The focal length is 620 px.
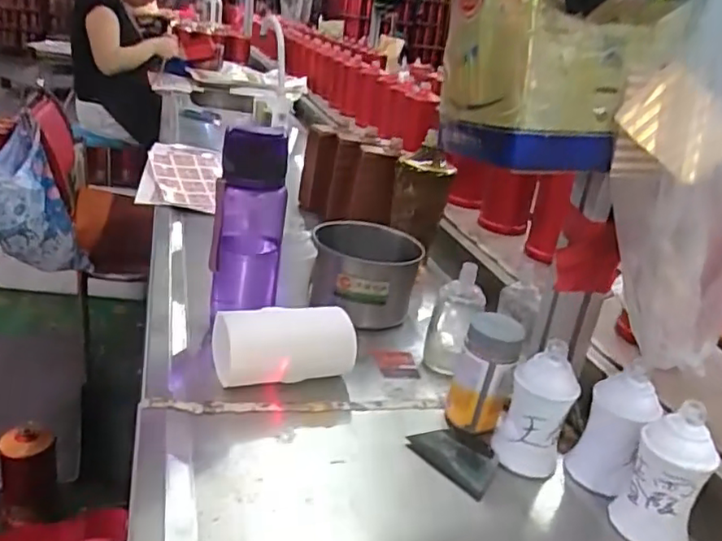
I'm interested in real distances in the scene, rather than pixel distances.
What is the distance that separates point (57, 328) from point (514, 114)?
74.93 inches

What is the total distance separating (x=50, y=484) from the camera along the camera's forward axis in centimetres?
119.3

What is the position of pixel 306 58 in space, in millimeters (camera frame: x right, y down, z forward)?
(-239, -925, 2709)

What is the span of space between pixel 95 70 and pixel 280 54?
74.0 cm

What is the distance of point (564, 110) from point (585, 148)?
3.5 centimetres

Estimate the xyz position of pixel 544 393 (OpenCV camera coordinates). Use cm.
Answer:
(15.4, 10.4, 52.4)

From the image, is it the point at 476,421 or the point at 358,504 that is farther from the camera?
the point at 476,421

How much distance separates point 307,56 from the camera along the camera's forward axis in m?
2.71

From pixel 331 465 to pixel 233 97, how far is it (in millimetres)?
1783

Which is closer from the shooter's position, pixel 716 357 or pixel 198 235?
pixel 716 357

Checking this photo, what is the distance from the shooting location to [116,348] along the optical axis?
6.100 ft

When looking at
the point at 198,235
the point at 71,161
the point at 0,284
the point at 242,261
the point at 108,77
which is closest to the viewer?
the point at 242,261

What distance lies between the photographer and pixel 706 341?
0.44 metres

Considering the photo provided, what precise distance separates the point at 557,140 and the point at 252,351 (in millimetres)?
332

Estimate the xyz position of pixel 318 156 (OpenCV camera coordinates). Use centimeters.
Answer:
(-7.5, -20.0, 109.1)

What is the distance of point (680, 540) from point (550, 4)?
0.42 m

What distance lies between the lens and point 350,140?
1055 mm

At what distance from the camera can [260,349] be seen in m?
0.59

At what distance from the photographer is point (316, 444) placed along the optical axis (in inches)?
21.27

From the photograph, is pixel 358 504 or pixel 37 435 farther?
pixel 37 435

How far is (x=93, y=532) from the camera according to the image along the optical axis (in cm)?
76.8

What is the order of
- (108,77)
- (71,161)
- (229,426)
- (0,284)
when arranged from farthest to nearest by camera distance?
(108,77)
(0,284)
(71,161)
(229,426)

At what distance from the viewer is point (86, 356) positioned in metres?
1.87
